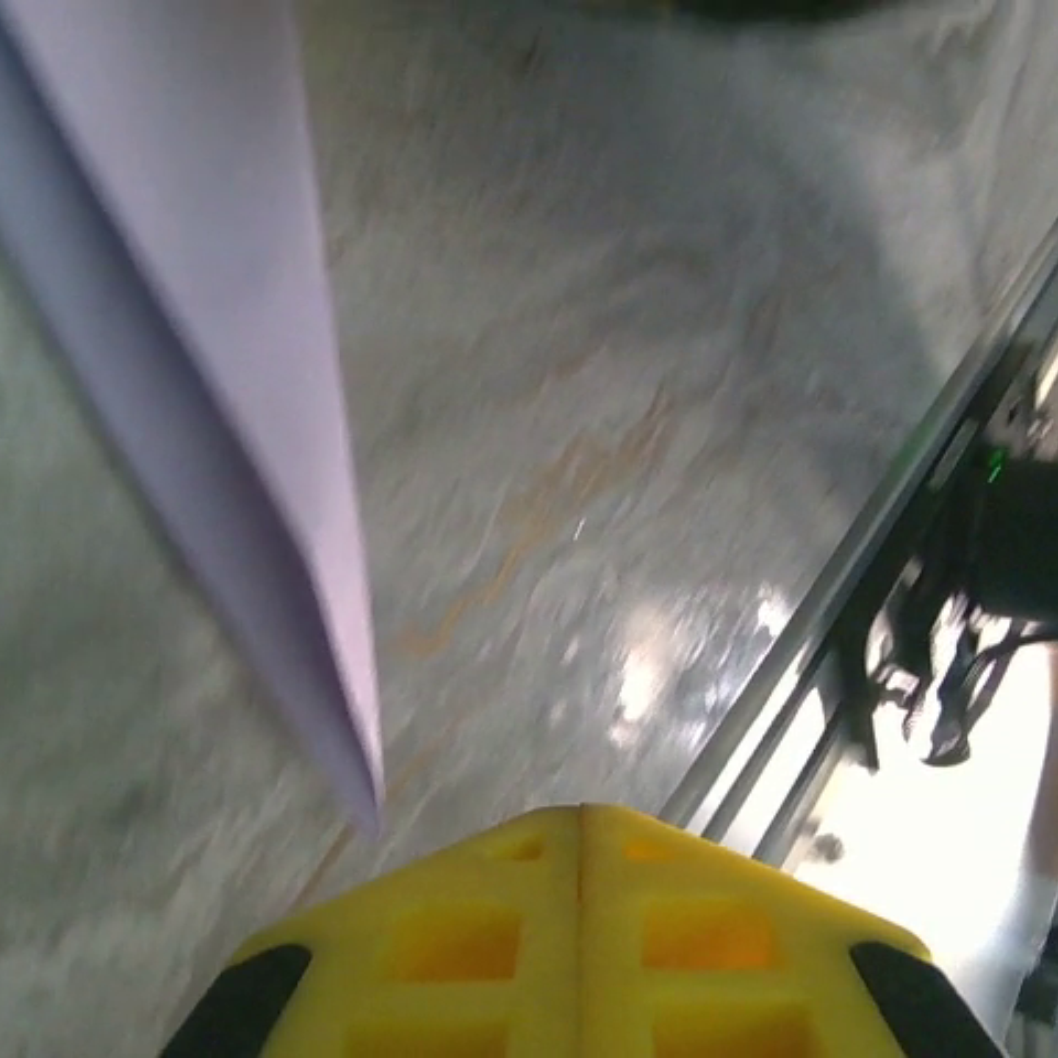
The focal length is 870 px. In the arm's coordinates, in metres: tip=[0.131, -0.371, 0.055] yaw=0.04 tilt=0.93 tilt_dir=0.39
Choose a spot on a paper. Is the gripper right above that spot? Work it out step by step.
Paper: pixel (126, 142)
Where the gripper would land: (331, 751)
Offset right in the image ≈ -0.023 m
Offset up in the image ≈ 0.075 m
Image right, in the arm's axes = (cos(yaw), sin(yaw)) = (cos(0.04), sin(0.04)) = (0.999, 0.040)
Image up, in the arm's axes = (-sin(yaw), cos(yaw)) = (-0.040, 0.999)
Move = offset right × image right + offset up × image up = -0.023 × (0.999, 0.040) + 0.075 × (-0.040, 0.999) = (-0.026, 0.074) m
New position = tip + move = (0.131, -0.371) + (-0.026, 0.074) = (0.105, -0.297) m
Distance to move = √((-0.026)² + 0.074²) = 0.078 m
Lined up (within 0.02 m)? 0.078 ≥ 0.02, so no
